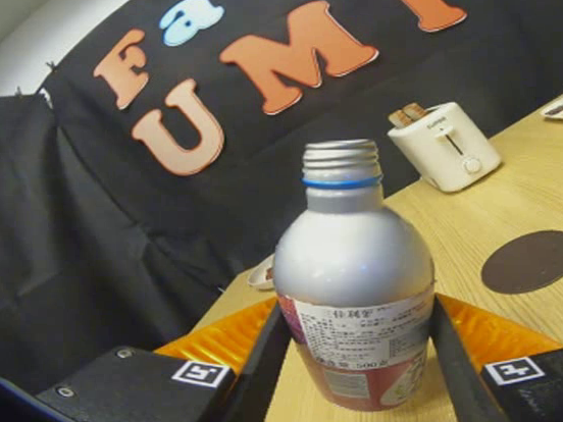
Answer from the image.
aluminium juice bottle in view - Yes
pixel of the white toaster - (448, 145)
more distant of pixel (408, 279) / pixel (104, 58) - Pixel (104, 58)
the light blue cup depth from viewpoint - Can't see any light blue cup
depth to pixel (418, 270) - 105 millimetres
